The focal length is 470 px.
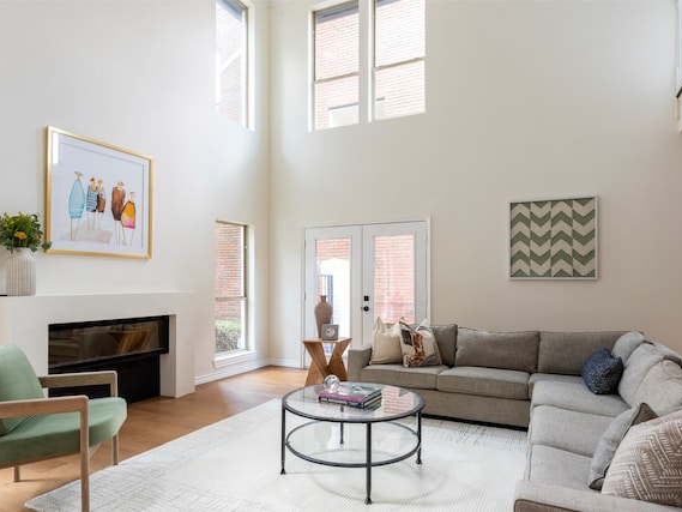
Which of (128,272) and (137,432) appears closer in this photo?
(137,432)

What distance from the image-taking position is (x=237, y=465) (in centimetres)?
316

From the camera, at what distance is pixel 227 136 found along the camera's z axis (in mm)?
6033

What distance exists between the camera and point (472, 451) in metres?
3.39

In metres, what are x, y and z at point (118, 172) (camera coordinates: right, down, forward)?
(-2.16, -0.81, 4.59)

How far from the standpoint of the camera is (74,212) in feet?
13.8

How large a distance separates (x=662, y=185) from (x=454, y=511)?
3.87 meters

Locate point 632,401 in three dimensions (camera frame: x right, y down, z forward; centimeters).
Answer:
(181, 90, 294)

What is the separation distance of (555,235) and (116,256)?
445cm

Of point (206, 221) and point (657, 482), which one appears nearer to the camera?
point (657, 482)

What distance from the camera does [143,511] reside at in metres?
2.57

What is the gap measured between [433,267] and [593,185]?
1.90 m

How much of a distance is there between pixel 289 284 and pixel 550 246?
11.0 feet

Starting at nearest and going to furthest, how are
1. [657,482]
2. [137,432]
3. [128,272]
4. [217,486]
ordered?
[657,482]
[217,486]
[137,432]
[128,272]

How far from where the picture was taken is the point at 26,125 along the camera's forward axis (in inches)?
152

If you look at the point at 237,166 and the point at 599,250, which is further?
the point at 237,166

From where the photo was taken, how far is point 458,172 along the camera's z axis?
553cm

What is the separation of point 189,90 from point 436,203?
3150mm

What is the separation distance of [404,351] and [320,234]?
2.43 m

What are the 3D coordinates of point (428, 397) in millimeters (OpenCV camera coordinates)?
(769, 1244, 4169)

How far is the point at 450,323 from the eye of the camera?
551 centimetres

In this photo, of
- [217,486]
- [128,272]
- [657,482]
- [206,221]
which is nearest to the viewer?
[657,482]

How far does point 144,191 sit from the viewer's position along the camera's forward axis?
4.88 metres
